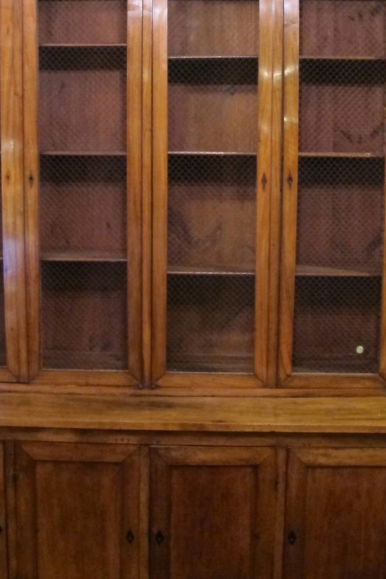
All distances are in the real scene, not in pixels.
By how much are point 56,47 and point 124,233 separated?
0.74 metres

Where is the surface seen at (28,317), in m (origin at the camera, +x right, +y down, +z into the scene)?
(-0.61, 0.10, 2.49)

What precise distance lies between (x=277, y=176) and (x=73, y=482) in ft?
4.21

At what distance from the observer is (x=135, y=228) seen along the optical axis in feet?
8.04

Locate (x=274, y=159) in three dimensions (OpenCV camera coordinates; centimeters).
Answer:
(29, -46, 242)

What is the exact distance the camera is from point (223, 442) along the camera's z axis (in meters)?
2.36

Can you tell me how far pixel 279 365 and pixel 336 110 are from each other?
97cm

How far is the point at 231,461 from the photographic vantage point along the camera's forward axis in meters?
2.38

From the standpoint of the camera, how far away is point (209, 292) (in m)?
2.61

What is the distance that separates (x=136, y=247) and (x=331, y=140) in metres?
0.84

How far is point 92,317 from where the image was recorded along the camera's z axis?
2637mm

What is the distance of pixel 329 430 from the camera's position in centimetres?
234

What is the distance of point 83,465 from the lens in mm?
2372

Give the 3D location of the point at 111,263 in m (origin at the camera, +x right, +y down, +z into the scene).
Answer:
(-0.31, -0.10, 2.56)

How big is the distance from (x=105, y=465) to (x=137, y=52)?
56.8 inches

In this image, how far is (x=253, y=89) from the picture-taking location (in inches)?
98.8

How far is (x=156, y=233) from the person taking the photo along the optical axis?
2.45 m

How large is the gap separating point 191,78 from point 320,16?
20.6 inches
